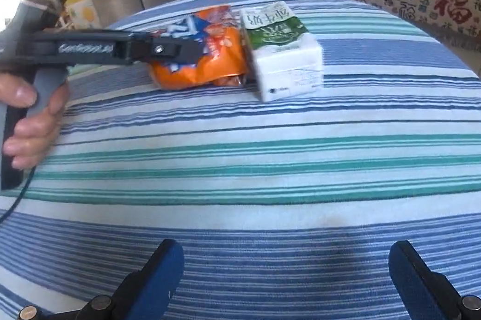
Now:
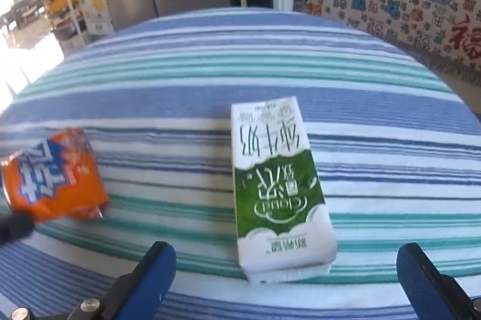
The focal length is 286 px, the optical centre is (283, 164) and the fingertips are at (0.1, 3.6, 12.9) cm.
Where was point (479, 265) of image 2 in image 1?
[474, 182]
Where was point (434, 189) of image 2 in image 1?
[413, 113]
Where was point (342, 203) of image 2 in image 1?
[315, 129]
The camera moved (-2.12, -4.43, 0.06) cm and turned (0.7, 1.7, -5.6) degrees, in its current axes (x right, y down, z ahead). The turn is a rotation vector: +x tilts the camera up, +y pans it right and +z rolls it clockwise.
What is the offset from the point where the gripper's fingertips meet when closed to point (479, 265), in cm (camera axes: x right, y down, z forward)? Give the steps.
Match in image 1: (474, 182)
Lens distortion: too large to triangulate
Depth ≈ 15.0 cm
Right of the camera ≈ 13.2 cm
Down from the camera ≈ 6.8 cm
Offset = (right, down, depth) - fingertips = (13.2, 6.8, 15.0) - (0.1, 3.6, 12.9) = (13.1, 3.2, 2.1) cm
If I closed now, would that point be between the fingertips? no
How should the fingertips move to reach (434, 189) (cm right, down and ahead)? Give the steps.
Match in image 1: (413, 113)
Lens distortion: too large to triangulate
Depth ≈ 18.9 cm
Right of the camera ≈ 11.1 cm
Down from the camera ≈ 1.8 cm
Offset = (right, down, depth) - fingertips = (11.1, 1.8, 18.9) - (0.1, 3.6, 12.9) = (11.0, -1.8, 6.0) cm
If I closed now, would that point be between the fingertips? no
